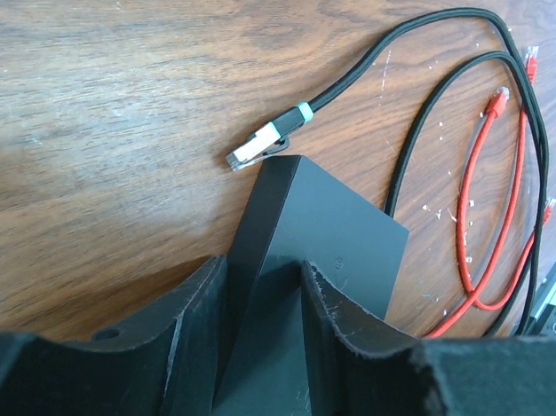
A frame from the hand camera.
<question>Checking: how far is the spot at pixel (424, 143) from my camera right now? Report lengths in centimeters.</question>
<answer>Estimated at 25.8 cm.</answer>
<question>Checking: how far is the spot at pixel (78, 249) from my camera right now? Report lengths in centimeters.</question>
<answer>Estimated at 11.7 cm.</answer>
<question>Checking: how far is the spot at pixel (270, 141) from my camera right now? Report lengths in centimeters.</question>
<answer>Estimated at 15.3 cm.</answer>
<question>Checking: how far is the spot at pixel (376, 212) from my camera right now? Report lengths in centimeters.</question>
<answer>Estimated at 18.2 cm.</answer>
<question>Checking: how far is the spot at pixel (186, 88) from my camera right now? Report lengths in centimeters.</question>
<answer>Estimated at 13.7 cm.</answer>
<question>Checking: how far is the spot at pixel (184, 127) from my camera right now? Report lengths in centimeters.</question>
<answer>Estimated at 13.7 cm.</answer>
